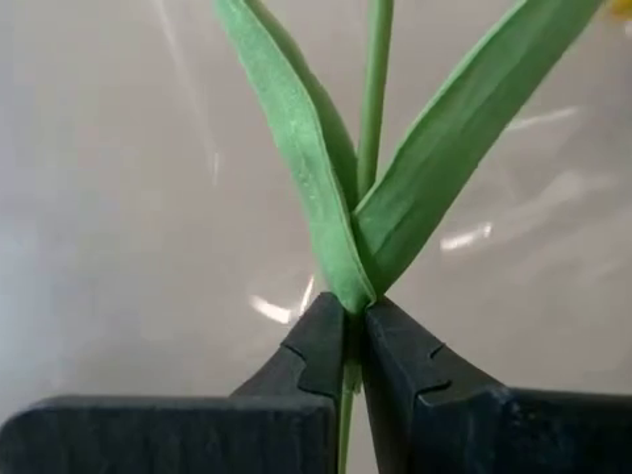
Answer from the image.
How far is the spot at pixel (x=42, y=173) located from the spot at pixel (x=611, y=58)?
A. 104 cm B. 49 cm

B. 49 cm

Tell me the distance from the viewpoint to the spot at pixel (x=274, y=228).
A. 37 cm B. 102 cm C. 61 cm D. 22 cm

D. 22 cm

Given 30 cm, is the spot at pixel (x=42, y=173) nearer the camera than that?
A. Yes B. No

A. Yes

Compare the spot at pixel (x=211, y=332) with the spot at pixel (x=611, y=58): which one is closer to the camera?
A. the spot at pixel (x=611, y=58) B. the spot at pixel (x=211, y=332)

B. the spot at pixel (x=211, y=332)

